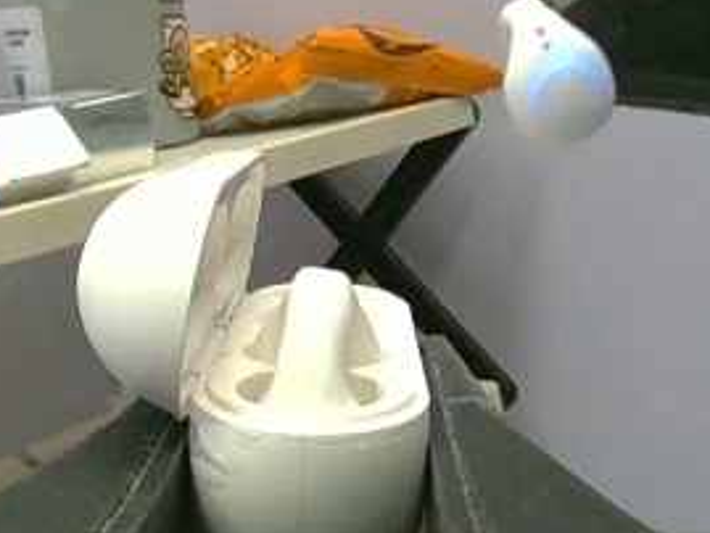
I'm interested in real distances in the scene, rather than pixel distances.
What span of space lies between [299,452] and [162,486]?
0.013 metres

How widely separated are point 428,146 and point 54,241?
1.082ft

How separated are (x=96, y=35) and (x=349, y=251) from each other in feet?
0.887

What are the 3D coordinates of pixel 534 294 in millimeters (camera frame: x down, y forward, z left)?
(20, 775, -135)

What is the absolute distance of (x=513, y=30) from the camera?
158 millimetres

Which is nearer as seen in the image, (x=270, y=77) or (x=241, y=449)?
(x=241, y=449)

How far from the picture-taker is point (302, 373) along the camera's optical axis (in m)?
0.099

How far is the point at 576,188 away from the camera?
0.739m

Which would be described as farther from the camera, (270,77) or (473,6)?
(473,6)

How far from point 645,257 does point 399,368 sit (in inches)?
25.58

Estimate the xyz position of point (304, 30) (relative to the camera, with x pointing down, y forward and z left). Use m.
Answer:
(-0.184, 0.800, 0.039)

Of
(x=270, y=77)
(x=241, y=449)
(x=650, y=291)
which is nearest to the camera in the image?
(x=241, y=449)

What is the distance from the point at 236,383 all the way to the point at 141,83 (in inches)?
20.38

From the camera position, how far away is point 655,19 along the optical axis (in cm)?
16.5

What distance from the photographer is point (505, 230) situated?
77.2cm

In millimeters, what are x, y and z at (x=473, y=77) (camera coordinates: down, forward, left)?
(-121, 661, -76)

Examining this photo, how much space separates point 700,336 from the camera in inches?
28.52

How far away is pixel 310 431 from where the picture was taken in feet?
0.304

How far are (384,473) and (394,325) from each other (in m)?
0.029

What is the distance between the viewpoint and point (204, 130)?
65.5 centimetres

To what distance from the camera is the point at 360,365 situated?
108mm

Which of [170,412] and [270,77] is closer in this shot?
[170,412]

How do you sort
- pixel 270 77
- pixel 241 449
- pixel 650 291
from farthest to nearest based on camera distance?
pixel 650 291 → pixel 270 77 → pixel 241 449
